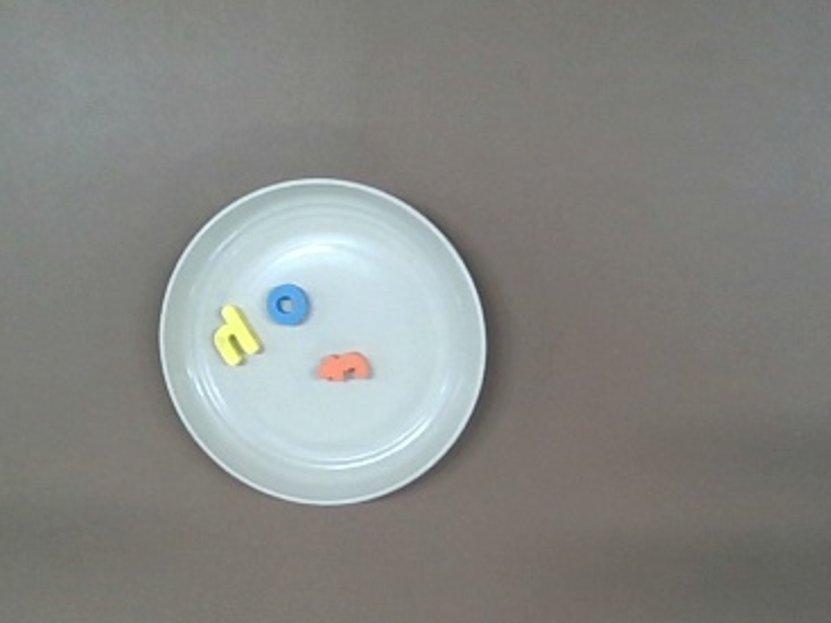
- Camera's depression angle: 83 degrees
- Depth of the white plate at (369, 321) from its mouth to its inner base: 0.8 inches
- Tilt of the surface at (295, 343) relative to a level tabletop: 2 degrees
